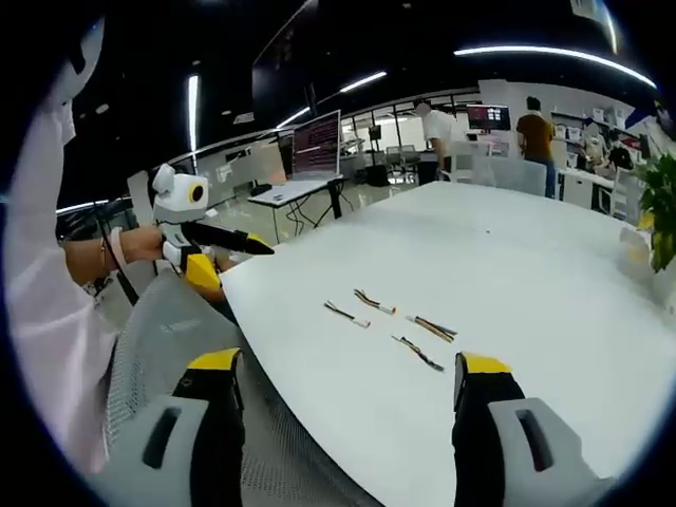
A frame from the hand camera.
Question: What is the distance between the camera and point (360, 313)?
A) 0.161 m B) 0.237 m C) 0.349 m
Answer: C

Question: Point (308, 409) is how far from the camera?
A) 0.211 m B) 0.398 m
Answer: A

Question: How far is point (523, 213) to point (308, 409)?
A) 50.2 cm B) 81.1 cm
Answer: B

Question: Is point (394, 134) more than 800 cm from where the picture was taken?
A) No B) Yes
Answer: A

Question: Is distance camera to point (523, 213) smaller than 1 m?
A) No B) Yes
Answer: B

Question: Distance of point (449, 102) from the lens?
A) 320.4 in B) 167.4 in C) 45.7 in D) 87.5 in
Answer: B

